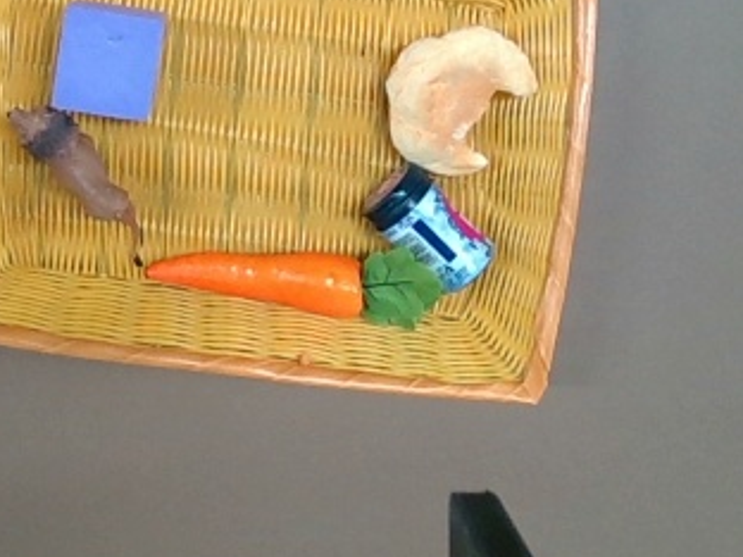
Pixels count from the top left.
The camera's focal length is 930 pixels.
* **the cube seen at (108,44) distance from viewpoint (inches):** 21
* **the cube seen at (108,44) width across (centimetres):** 6
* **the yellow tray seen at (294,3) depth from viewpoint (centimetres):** 60
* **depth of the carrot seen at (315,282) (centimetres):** 60
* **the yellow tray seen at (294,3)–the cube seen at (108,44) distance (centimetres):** 13
